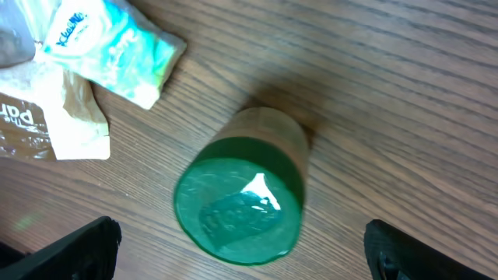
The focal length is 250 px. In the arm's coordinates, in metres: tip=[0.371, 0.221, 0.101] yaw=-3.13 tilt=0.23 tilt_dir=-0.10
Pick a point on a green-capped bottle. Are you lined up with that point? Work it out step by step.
Green-capped bottle: pixel (239, 193)
Going straight down, the gripper lands at: (256, 199)
Offset right in the image ≈ -0.008 m
Offset up in the image ≈ 0.001 m
Image right, in the arm's axes = (cos(yaw), sin(yaw)) = (cos(-3.13), sin(-3.13)) = (-1.000, -0.012)
Image up, in the arm's axes = (-sin(yaw), cos(yaw)) = (0.012, -1.000)
Move = offset right × image right + offset up × image up = -0.008 × (-1.000, -0.012) + 0.001 × (0.012, -1.000) = (0.008, -0.001) m
Target = tip + move = (0.371, 0.221) + (0.008, -0.001) = (0.379, 0.220) m
Distance to move = √(0.008² + (-0.001)²) = 0.008 m
Lined up (within 0.02 m)? 0.008 < 0.02, so yes
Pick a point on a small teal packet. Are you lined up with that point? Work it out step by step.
Small teal packet: pixel (104, 42)
Going straight down, the gripper lands at: (256, 199)
Offset right in the image ≈ -0.106 m
Offset up in the image ≈ 0.063 m
Image right, in the arm's axes = (cos(yaw), sin(yaw)) = (cos(-3.13), sin(-3.13)) = (-1.000, -0.012)
Image up, in the arm's axes = (-sin(yaw), cos(yaw)) = (0.012, -1.000)
Move = offset right × image right + offset up × image up = -0.106 × (-1.000, -0.012) + 0.063 × (0.012, -1.000) = (0.107, -0.062) m
Target = tip + move = (0.371, 0.221) + (0.107, -0.062) = (0.478, 0.159) m
Distance to move = √(0.107² + (-0.062)²) = 0.124 m
Lined up (within 0.02 m)? 0.124 ≥ 0.02, so no
